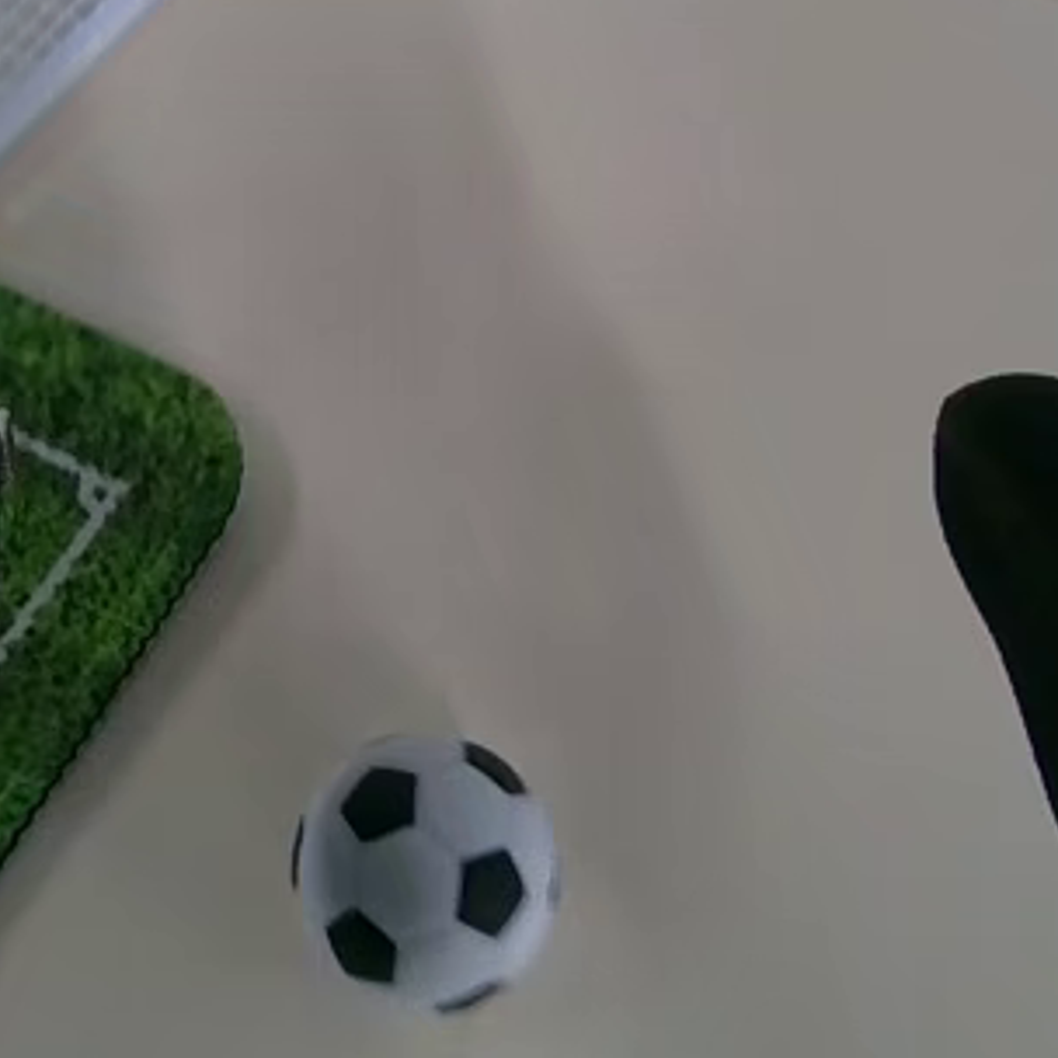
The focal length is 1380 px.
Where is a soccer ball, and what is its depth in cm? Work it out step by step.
Location: (422, 864)
Endpoints: (338, 780), (527, 969)
Size in the image = sqrt((527 - 338)^2 + (969 - 780)^2) = 267 px
True size: about 2.3 cm
Depth = focal length * true size / size in the image = 1380 * 2.3 / 267 = 11.9 cm
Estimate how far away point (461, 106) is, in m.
0.20
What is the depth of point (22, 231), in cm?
19.0
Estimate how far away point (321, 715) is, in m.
0.15
